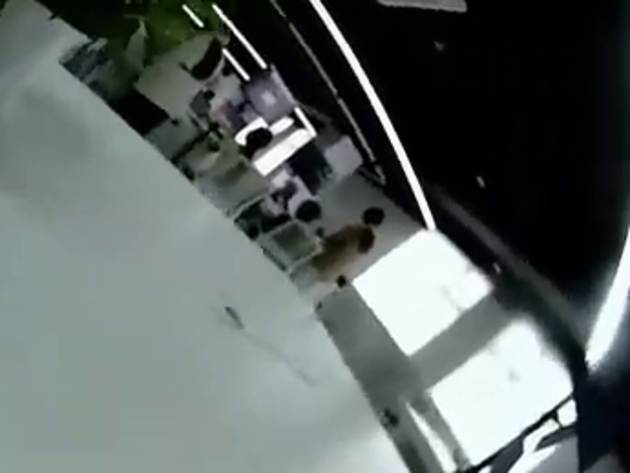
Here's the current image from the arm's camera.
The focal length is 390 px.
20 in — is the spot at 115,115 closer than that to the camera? No.
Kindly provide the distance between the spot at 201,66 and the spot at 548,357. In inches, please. It's about 188.0 in.
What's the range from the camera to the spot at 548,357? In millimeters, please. Close to 4070 mm.
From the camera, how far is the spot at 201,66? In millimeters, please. It's roughly 2319 mm from the lens.
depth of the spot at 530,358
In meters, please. 4.167 m or so.
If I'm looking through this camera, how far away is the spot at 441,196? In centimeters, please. About 511.7 cm from the camera.
